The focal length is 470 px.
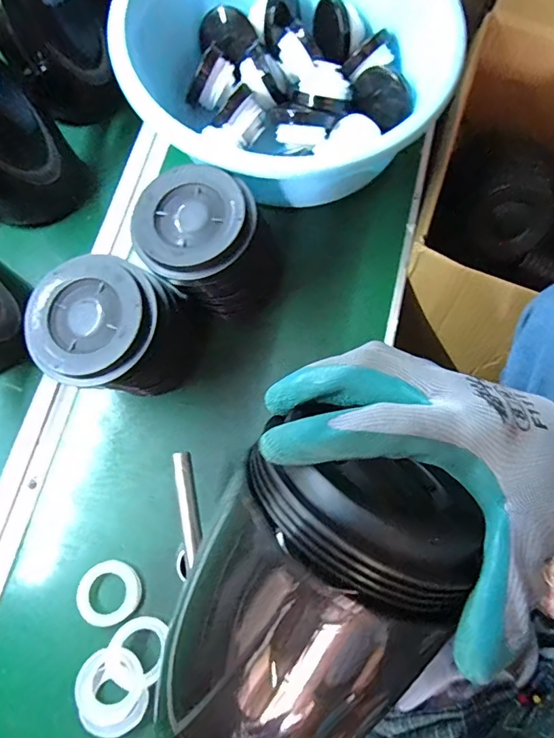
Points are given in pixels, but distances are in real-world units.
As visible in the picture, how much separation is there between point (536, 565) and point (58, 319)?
1.378 ft

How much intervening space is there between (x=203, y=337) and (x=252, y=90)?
0.313 metres

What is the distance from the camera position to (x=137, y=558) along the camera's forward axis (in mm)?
489

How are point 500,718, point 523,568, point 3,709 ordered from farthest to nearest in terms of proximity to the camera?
point 3,709
point 500,718
point 523,568

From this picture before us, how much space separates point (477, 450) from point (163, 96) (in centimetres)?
56.9

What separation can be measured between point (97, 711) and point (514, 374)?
51.7 cm

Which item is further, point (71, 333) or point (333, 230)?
point (333, 230)

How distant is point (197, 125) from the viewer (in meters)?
0.636

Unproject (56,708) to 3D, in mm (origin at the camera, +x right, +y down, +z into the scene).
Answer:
(-207, 323, 463)

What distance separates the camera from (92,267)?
0.448 metres

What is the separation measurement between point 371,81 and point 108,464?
568 mm

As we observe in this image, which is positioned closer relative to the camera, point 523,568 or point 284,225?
point 523,568

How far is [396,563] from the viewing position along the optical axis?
0.589 feet

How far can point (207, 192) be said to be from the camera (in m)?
0.466

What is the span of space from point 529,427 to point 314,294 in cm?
41.7

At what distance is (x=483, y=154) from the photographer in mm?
651

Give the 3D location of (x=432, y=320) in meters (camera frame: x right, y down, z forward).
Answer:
(0.202, -0.062, 0.596)

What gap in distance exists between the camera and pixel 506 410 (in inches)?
7.76

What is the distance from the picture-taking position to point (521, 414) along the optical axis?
0.199 metres

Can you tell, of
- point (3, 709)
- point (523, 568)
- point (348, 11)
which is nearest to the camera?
point (523, 568)

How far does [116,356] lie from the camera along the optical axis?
1.399 feet

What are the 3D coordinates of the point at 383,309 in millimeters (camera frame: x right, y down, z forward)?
(139, -77, 598)
